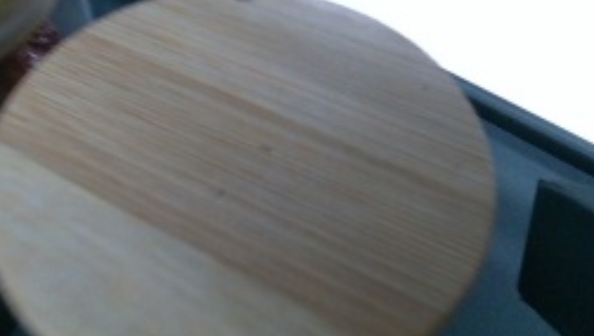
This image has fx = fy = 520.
Operator: Can you tell if the point at <202, 114> is closer to the camera than the point at <545, 214>? Answer yes or no.
Robot: Yes.
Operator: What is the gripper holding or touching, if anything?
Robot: The gripper doesn't appear to be holding anything, though the view is too close and blurry to be certain.
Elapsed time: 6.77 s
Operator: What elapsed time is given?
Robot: The elapsed time given is 6.77 s.
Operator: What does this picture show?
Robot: A blurry close-up shows a round, light brown wooden disc with visible grain above a dark grey surface, with a dark object at the right edge.
